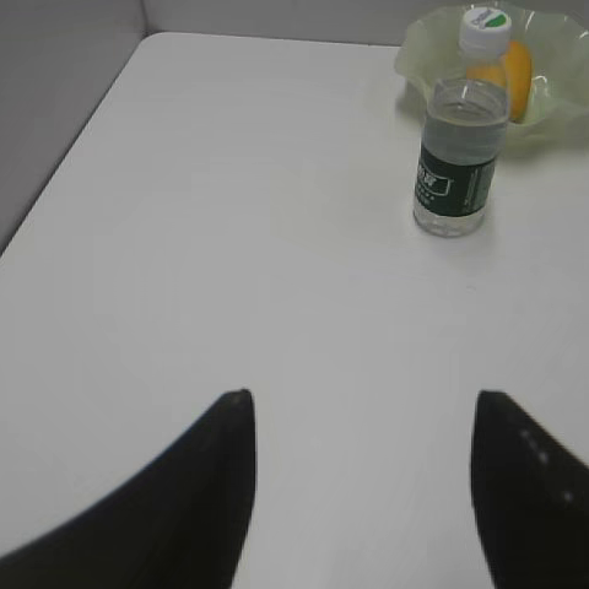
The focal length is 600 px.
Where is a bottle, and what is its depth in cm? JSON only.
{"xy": [466, 117], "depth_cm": 40.7}
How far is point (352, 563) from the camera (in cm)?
32.0
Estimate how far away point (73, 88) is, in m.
0.56
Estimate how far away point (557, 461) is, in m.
0.09
